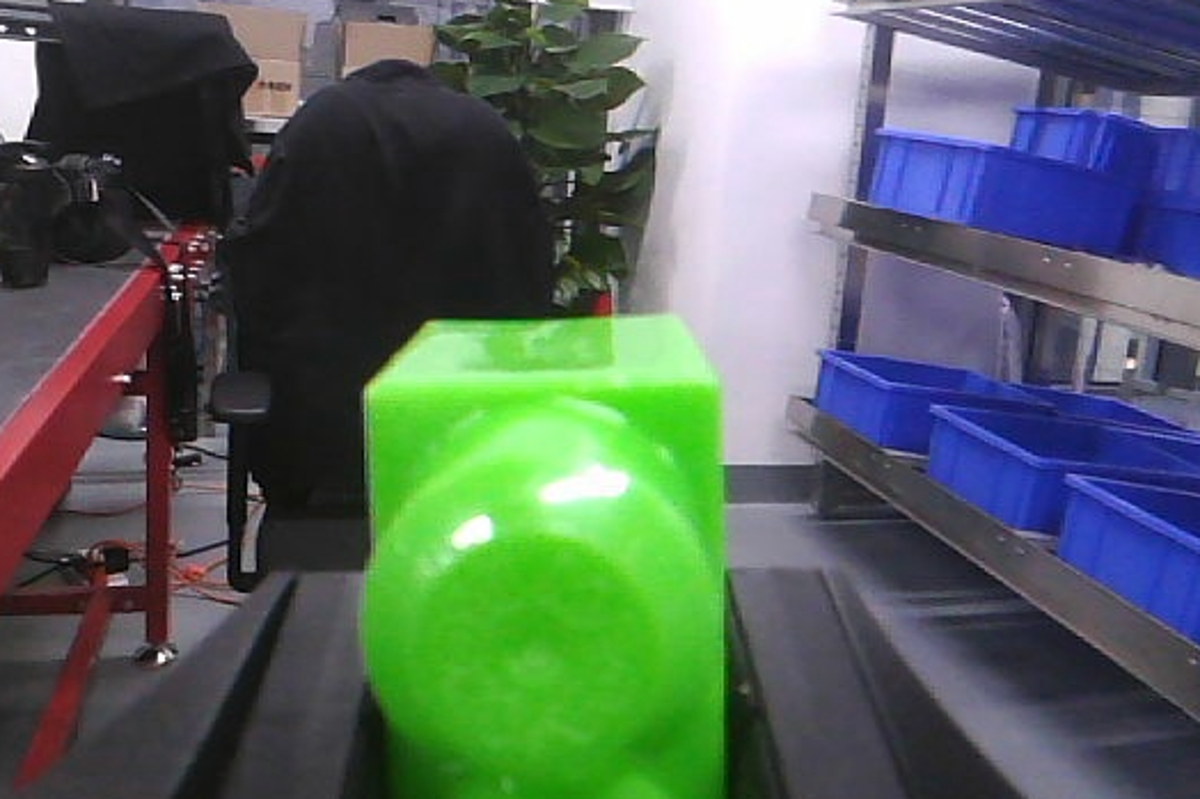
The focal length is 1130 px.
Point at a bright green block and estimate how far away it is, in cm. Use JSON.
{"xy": [546, 582], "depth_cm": 8.2}
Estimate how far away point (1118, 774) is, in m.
2.202
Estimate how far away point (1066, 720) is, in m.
2.384
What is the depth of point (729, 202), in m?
3.118
